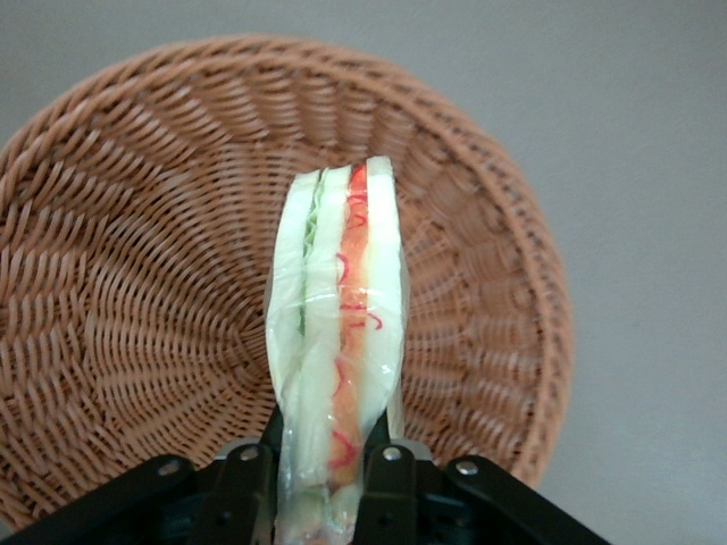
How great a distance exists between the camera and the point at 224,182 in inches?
9.32

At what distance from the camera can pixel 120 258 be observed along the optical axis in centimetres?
24.0

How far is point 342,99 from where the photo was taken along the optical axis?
204 millimetres

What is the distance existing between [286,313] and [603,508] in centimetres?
27.1

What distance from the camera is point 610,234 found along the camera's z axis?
0.270 meters

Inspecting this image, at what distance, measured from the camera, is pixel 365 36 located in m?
0.249

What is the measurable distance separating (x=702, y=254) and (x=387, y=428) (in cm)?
25.7

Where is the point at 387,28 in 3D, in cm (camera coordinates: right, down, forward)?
(1.2, -14.2, 25.0)

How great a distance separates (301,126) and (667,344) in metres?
0.261

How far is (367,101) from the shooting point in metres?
0.201

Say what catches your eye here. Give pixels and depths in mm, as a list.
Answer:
- wrapped sandwich [337, 341]: 140 mm

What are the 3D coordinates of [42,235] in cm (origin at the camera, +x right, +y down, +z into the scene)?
(-16.0, -2.1, 21.6)

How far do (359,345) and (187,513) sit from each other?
0.064 m

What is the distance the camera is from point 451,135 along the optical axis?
197mm

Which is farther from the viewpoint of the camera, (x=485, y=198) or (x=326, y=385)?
(x=485, y=198)

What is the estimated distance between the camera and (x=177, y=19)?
0.793ft

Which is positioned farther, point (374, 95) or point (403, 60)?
point (403, 60)
